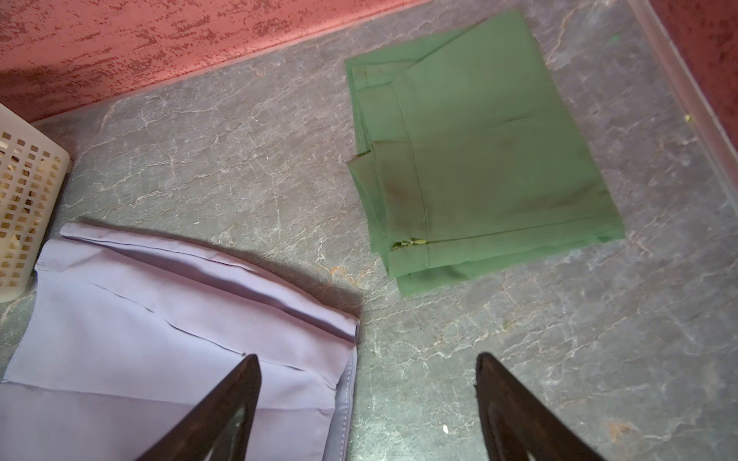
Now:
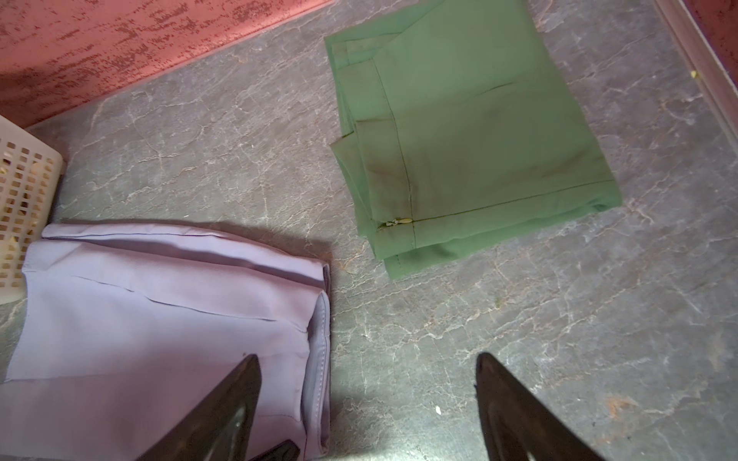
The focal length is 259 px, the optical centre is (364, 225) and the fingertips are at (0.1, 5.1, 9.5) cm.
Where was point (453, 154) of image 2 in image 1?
[467, 180]
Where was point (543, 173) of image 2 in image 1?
[552, 203]
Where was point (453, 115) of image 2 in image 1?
[468, 143]
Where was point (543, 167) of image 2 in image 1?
[551, 197]
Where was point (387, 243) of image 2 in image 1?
[401, 262]
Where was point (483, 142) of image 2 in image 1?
[496, 170]
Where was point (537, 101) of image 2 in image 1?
[548, 135]
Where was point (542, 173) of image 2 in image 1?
[551, 203]
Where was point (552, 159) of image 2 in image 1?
[561, 190]
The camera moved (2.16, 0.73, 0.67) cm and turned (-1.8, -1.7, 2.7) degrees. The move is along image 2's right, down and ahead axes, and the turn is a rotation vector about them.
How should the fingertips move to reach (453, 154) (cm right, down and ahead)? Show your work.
In image 1: (467, 180)
Lens distortion: small
Without the rotation = (467, 180) rotated by (1.8, 1.7, -2.7) degrees = (474, 166)
Parallax in x = 474 - 453 = 21 px
Pixels from centre = 474 - 364 = 110 px
Depth = (focal length · move right - pixels from centre · move ahead) / parallax = (259 · 2.16 - 110 · 0.67) / 21 = (559.44 - 73.7) / 21 = 485.74 / 21 = 23.1 cm
Right of the camera ≈ 7.9 cm
Down from the camera ≈ -5.9 cm
From the fingertips = (right, down, depth) - fingertips = (7.9, -5.9, 23.1) - (0.1, 5.1, 9.5) = (7.8, -11.0, 13.6) cm
Between the fingers? no
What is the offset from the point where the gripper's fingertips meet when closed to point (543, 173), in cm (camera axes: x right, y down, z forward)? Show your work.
In image 1: (552, 203)
Lens distortion: small
Without the rotation = (552, 203) rotated by (1.8, 1.7, -2.7) degrees = (563, 185)
Parallax in x = 563 - 543 = 20 px
Pixels from centre = 563 - 364 = 199 px
Depth = (focal length · move right - pixels from centre · move ahead) / parallax = (259 · 2.16 - 199 · 0.67) / 20 = (559.44 - 133.33) / 20 = 426.11 / 20 = 21.3 cm
Right of the camera ≈ 14.8 cm
Down from the camera ≈ -4.0 cm
From the fingertips = (right, down, depth) - fingertips = (14.8, -4.0, 21.3) - (0.1, 5.1, 9.5) = (14.7, -9.1, 11.8) cm
Between the fingers? no
